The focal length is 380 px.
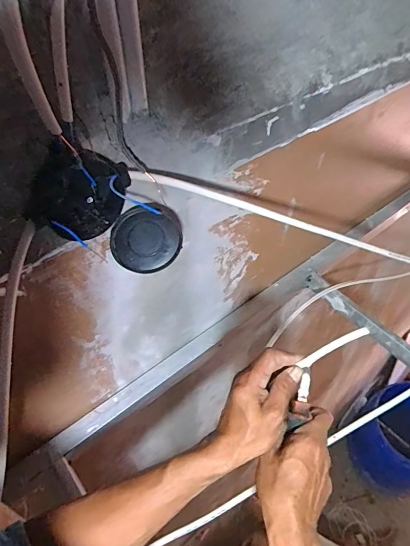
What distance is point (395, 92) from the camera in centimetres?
68.5

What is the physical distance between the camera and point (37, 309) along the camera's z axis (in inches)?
17.67

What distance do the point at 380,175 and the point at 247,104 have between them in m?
0.500

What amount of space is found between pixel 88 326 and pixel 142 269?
4.92 inches

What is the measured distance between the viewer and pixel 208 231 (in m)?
0.568

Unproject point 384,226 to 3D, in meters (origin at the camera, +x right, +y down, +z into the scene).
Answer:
(0.445, -0.115, 0.948)

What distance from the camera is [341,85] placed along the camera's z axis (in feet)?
1.879

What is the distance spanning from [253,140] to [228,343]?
1.525 ft

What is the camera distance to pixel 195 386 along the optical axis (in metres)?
0.836

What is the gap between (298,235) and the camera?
75.1 cm

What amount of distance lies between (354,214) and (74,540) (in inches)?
31.26

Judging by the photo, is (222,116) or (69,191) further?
(222,116)

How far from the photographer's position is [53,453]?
582mm

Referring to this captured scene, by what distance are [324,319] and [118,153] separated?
0.940 meters

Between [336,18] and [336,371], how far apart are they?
1525 mm

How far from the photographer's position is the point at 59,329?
1.598ft

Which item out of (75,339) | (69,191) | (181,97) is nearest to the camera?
(69,191)

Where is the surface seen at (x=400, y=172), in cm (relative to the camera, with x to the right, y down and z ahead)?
(47.1, -24.1, 92.0)

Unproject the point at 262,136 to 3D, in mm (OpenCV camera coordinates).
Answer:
(79, -188, 527)

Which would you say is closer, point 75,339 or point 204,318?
point 75,339

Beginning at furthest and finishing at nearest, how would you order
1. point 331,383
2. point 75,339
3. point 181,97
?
point 331,383 > point 75,339 > point 181,97

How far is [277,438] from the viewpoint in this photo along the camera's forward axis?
0.406 meters

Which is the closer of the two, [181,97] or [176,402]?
[181,97]
